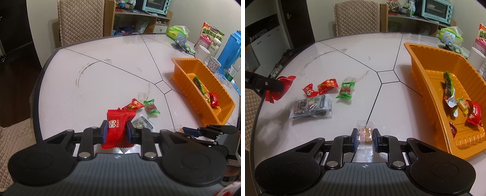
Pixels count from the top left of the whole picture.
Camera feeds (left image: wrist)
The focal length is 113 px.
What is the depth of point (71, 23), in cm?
79.0
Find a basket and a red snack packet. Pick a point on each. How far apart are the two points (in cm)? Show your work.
Basket: at (179, 70), depth ≈ 31.9 cm
Red snack packet: at (116, 117), depth ≈ 15.3 cm
Gap in the image plane ≈ 22.8 cm
Depth gap = 31.9 - 15.3 = 16.6 cm
Total distance = √(gap in the image plane² + depth gap²) = √(22.8² + 16.6²) = 28.2 cm
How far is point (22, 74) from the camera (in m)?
1.244
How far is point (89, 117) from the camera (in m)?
0.248
